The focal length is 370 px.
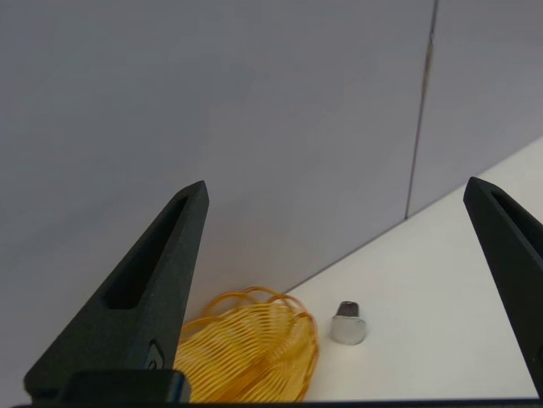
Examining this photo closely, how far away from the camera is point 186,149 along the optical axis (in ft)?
0.78

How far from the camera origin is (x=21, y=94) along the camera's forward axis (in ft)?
0.59

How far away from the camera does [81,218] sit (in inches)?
9.25

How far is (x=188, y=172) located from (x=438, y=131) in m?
0.25

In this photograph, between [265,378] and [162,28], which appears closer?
[162,28]

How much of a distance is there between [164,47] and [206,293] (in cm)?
21.2

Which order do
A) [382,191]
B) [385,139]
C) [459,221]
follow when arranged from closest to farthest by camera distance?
[385,139]
[382,191]
[459,221]

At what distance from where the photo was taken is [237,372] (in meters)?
0.32

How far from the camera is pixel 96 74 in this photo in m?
0.19

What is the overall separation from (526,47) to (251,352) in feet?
1.29

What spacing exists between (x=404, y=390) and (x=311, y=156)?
0.22m

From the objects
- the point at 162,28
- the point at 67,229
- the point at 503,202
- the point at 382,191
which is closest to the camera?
the point at 503,202

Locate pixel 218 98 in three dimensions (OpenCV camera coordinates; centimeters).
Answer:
(-3.1, -6.3, 22.5)

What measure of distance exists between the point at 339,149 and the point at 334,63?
7.4 centimetres

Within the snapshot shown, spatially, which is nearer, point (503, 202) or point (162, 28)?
point (503, 202)

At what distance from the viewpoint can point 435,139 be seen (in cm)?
35.5

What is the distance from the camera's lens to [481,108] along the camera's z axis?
361 millimetres

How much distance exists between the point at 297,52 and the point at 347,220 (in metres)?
0.19

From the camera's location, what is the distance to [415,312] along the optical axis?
13.66 inches

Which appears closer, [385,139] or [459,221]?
[385,139]

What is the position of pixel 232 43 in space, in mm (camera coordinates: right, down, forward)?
(-21, -89, 208)

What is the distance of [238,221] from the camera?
298mm

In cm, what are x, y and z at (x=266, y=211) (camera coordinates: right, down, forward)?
(-0.3, 0.6, 30.5)
